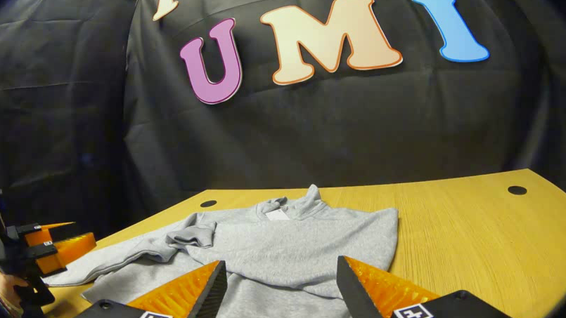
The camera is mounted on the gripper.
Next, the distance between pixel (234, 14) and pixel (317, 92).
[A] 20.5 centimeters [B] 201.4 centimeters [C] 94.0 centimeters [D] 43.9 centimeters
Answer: D
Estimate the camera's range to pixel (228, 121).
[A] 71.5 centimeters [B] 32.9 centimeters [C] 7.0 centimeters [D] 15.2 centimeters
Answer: A
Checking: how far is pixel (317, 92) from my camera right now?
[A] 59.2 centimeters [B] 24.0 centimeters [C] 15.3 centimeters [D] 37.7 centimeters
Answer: A
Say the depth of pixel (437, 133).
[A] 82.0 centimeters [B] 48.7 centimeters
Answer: B
